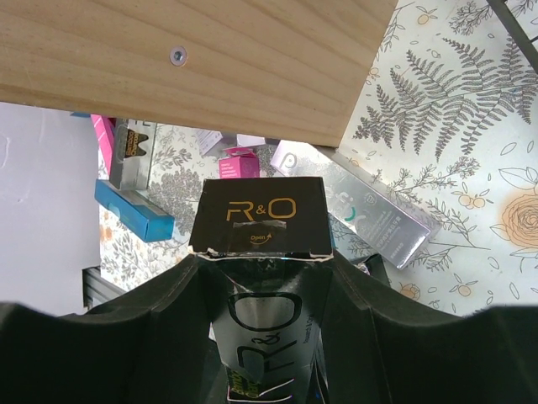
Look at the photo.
Relative to the pink box @ 241,164, the black-and-gold toothpaste box @ 261,240 in camera depth is closer.
The vertical direction in the picture that takes the black-and-gold toothpaste box @ 261,240 to the pink box @ 241,164 is up.
The gripper lines up with the pink box @ 241,164 by moving to the left.
